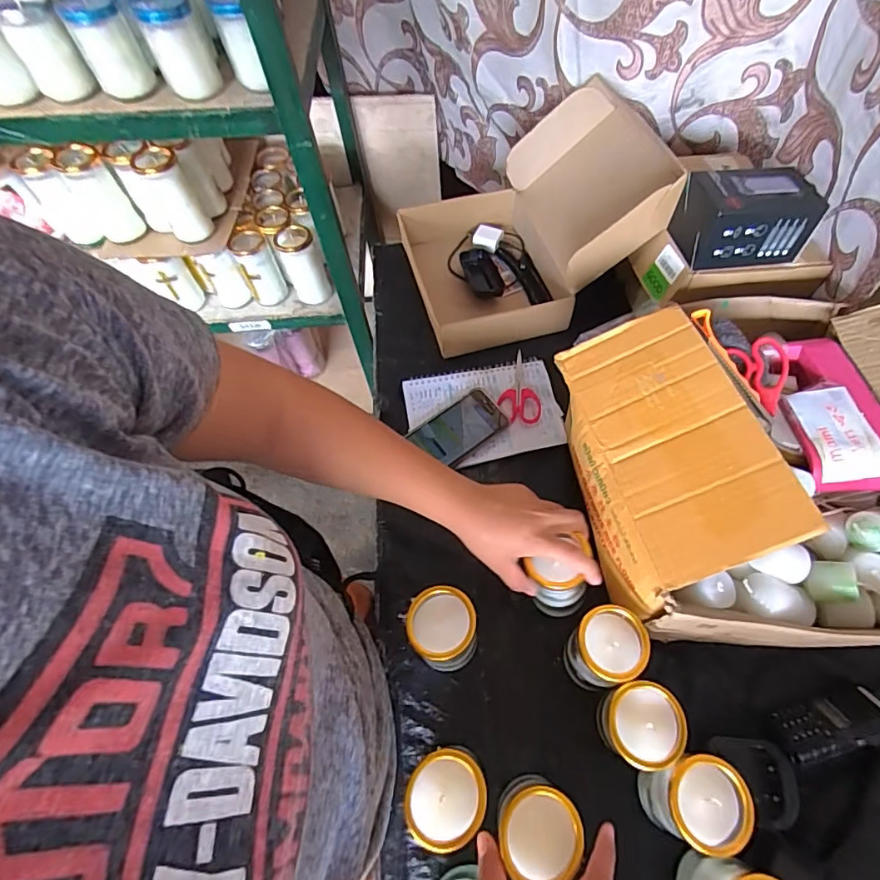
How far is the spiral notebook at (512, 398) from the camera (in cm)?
70.2
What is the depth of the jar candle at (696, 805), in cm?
43.0
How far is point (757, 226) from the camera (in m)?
0.60
